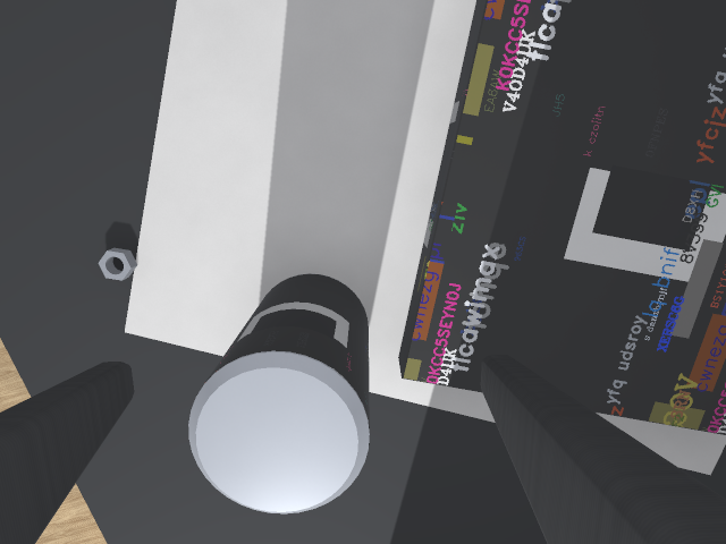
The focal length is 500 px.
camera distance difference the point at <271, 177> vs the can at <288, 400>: 10.2cm
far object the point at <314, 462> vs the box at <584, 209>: the box at <584, 209>
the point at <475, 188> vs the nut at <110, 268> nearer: the point at <475, 188>
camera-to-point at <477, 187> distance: 24.6cm
